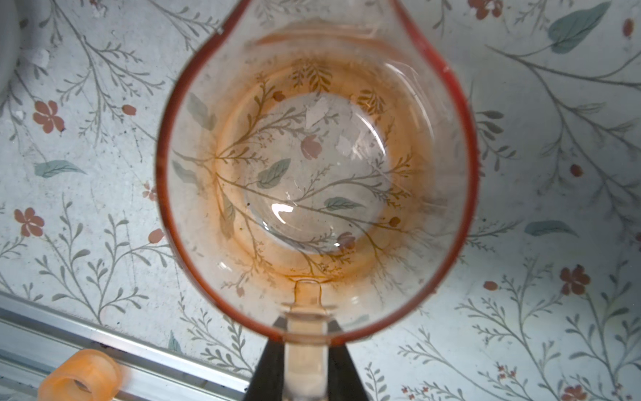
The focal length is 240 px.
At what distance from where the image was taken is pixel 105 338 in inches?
6.20

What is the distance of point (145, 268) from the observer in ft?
0.493

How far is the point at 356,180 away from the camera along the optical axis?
0.146 meters

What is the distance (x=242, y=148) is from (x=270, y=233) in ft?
0.166

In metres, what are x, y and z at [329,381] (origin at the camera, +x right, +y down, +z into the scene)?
(0.002, 0.047, 0.068)

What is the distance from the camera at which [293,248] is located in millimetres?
151

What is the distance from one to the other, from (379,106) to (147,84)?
13.2 centimetres

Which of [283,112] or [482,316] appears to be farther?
[482,316]

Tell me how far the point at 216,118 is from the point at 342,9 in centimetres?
8.7

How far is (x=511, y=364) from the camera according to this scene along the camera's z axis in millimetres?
168

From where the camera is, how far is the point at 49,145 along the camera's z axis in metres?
0.136

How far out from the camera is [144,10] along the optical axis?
4.99 inches

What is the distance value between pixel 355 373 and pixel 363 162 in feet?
0.330

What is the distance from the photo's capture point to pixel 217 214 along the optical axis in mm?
144

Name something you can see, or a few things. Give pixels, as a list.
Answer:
- amber glass server (311, 157)

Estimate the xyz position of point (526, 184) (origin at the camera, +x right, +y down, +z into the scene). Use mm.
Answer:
(120, -9, 149)
